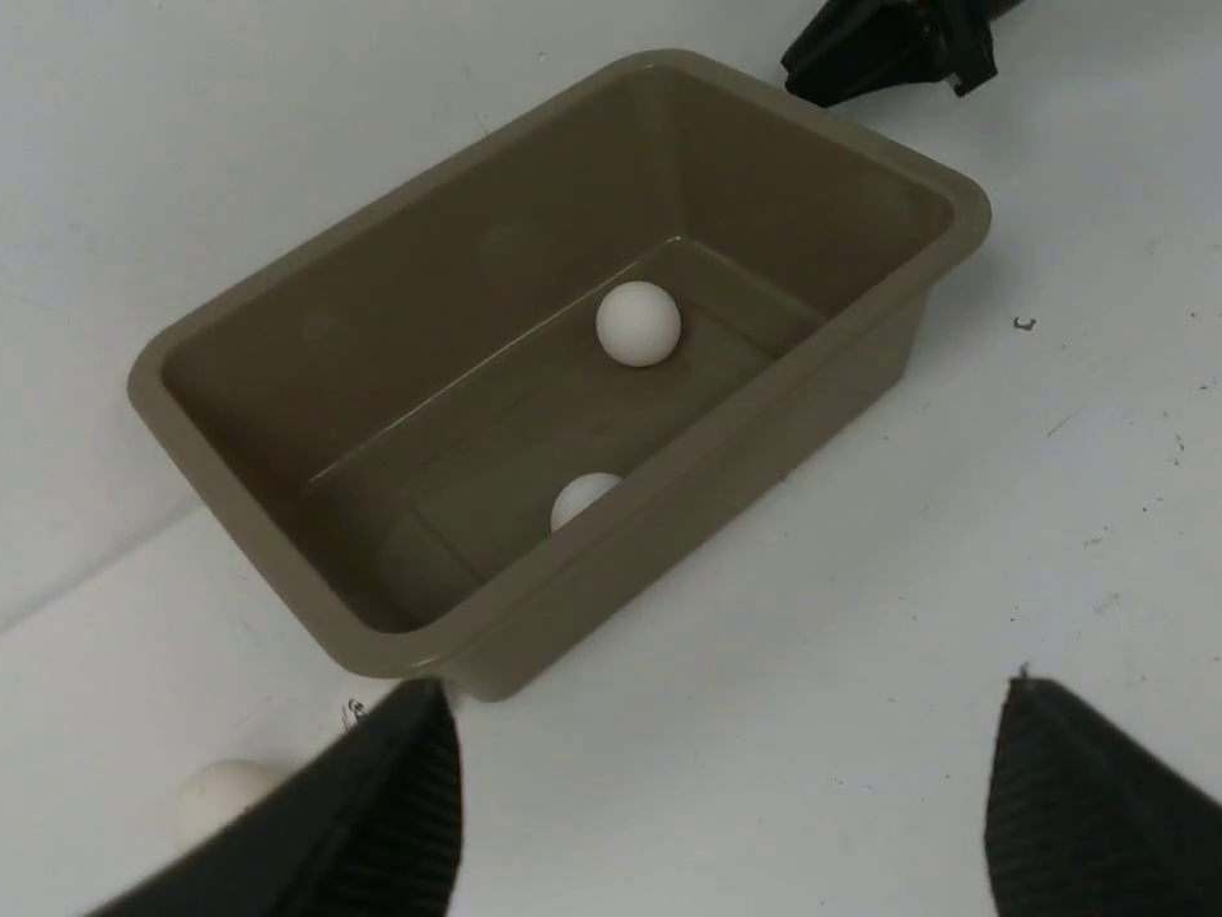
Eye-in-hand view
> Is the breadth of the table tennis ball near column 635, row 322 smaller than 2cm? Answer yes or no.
No
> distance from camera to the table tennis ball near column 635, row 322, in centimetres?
53.9
